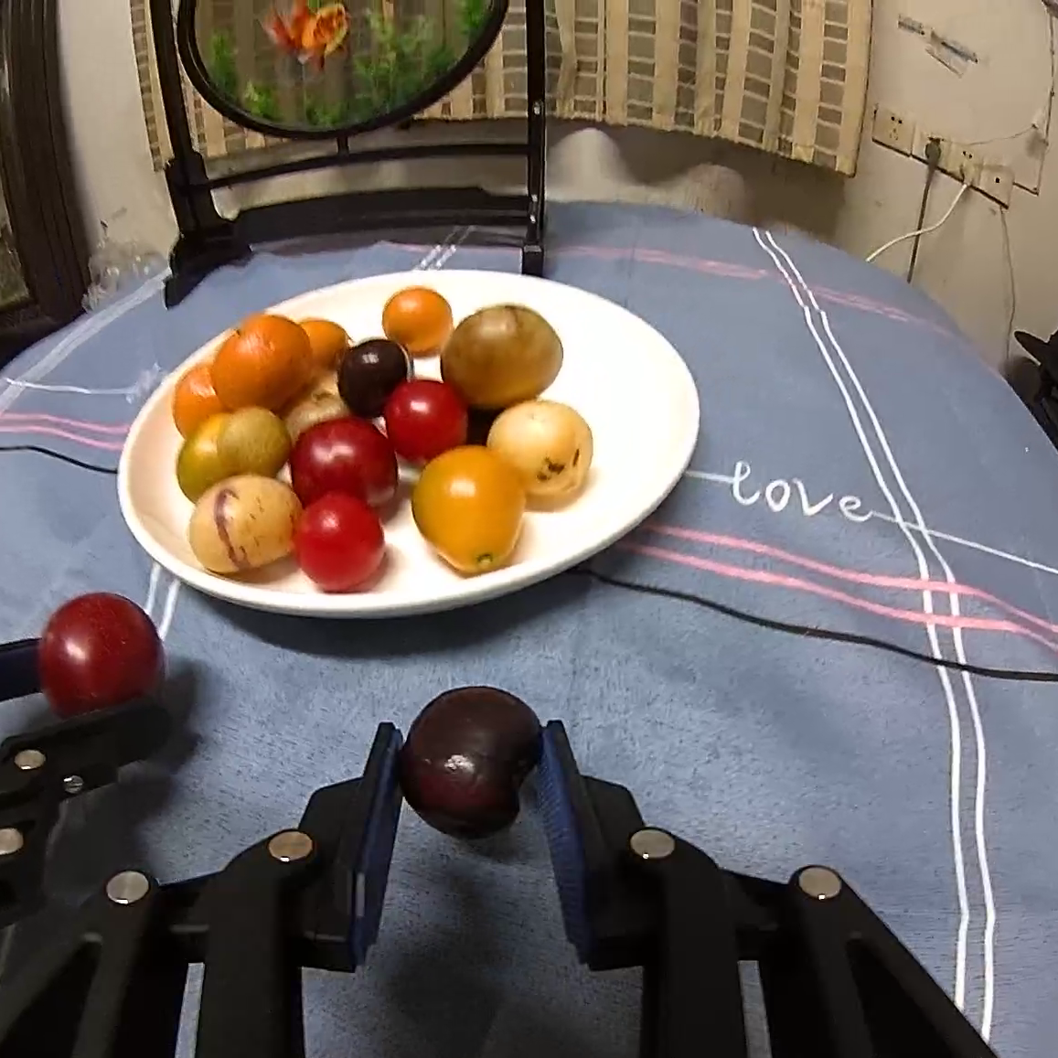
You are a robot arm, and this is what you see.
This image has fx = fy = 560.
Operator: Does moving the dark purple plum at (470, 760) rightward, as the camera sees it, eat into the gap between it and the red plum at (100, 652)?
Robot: no
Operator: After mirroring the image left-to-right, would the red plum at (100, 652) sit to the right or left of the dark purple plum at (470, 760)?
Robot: right
